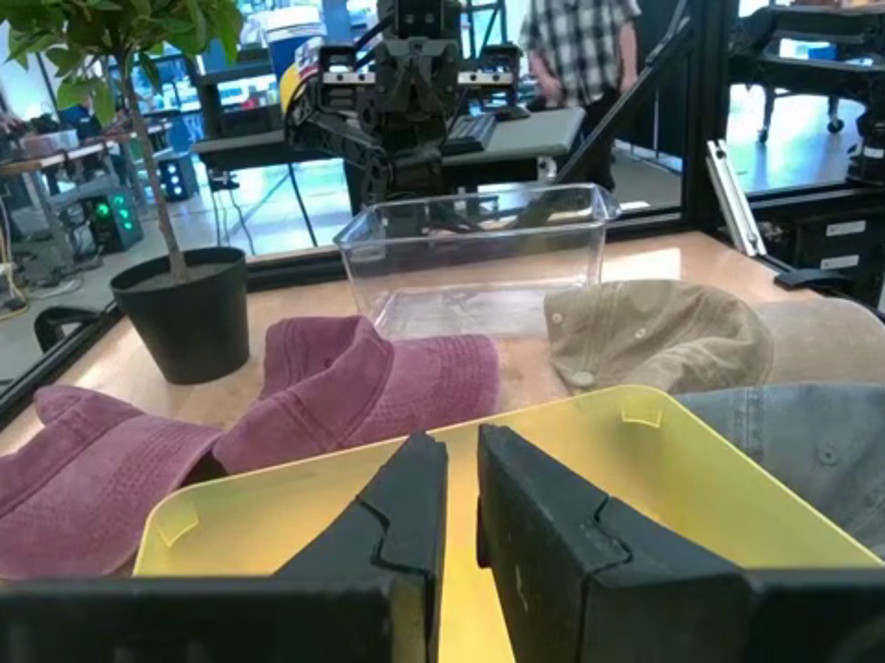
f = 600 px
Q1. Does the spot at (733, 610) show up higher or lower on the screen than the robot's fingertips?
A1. lower

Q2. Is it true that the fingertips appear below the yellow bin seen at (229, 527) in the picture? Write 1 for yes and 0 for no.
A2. 0

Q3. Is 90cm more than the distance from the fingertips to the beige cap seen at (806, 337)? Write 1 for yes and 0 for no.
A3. 1

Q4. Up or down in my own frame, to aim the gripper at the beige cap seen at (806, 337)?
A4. down

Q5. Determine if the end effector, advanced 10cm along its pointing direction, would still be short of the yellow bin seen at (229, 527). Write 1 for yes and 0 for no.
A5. 1

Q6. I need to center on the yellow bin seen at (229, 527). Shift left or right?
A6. left

